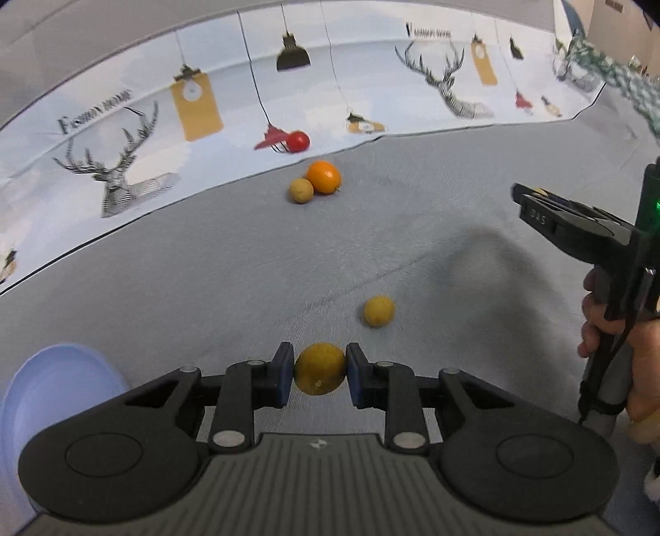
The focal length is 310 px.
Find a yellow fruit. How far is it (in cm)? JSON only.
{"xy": [319, 374], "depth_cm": 12.4}
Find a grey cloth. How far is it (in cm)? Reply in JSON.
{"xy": [206, 268], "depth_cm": 28.0}
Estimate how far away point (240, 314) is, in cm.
25.2
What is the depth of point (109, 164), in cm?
36.2
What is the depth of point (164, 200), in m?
0.335
